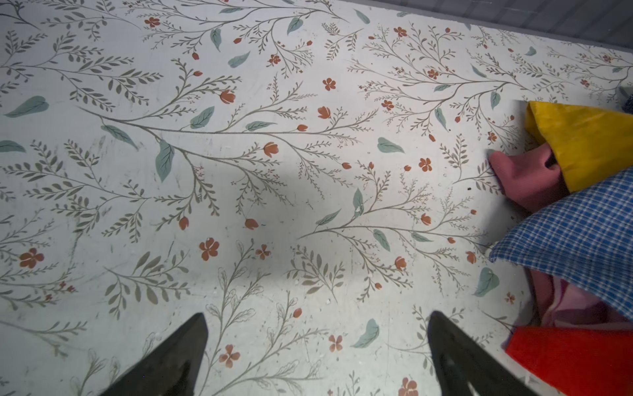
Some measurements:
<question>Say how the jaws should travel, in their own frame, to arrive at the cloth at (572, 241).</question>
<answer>Right: 21.7 centimeters, then down: 2.6 centimeters, then forward: 8.7 centimeters</answer>
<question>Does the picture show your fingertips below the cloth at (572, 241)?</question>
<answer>Yes</answer>
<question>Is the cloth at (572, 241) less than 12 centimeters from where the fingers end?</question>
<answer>No</answer>
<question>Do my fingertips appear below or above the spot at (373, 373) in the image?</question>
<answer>Above</answer>
